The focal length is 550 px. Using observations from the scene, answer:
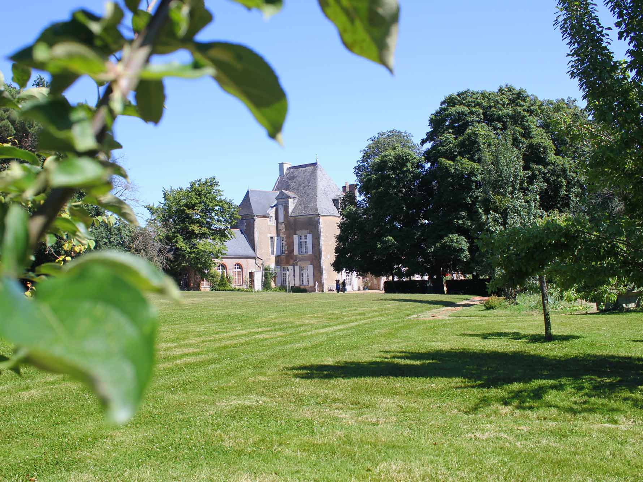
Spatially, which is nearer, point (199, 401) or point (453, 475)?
point (453, 475)

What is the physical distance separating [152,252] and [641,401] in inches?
1198

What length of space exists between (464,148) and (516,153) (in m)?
7.26

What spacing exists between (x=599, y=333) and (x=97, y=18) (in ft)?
53.8

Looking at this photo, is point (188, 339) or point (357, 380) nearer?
point (357, 380)

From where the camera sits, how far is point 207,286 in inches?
1822

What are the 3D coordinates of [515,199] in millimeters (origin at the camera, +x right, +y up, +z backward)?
(8081, 1714, -22836)

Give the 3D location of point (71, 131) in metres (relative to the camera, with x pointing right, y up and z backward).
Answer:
(-0.18, 0.08, -0.39)

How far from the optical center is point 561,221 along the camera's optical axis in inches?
438

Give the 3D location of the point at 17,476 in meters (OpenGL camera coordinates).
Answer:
(-2.80, -2.17, -5.05)

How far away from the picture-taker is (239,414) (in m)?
7.07

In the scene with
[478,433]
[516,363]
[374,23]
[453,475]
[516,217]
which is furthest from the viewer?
[516,217]

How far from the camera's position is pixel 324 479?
196 inches

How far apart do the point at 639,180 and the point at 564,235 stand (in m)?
1.44

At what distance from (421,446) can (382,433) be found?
0.60 m

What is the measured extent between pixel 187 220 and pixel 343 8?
137ft

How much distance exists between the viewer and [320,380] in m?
9.03

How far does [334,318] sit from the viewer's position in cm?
1947

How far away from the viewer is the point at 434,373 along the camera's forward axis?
31.4 feet

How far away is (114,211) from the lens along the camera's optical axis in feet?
2.36

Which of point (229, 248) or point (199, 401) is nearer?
point (199, 401)

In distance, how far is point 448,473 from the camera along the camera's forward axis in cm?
506

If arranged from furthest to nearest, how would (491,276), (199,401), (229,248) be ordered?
(229,248) → (491,276) → (199,401)
